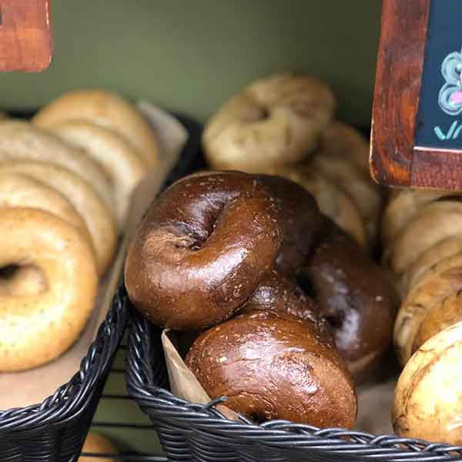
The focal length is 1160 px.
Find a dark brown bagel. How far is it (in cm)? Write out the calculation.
Position in the image: (274, 369)
Opposite edges: (194, 342), (356, 399)
Span in pixels = √((356 - 194)² + (399 - 342)²) = 172 px
Actual span ≈ 9.8 cm
Distance = focal length × actual span / span in pixels = 1160 × 9.8 / 172 = 66.1 cm
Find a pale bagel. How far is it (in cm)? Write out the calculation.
Position in the image: (269, 123)
Opposite edges: (205, 154), (332, 94)
Span in pixels = √((332 - 205)² + (154 - 94)²) = 140 px
Actual span ≈ 11.2 cm
Distance = focal length × actual span / span in pixels = 1160 × 11.2 / 140 = 92.8 cm
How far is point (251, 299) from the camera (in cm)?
71.0
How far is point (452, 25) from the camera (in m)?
0.633
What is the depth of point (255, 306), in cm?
70.8
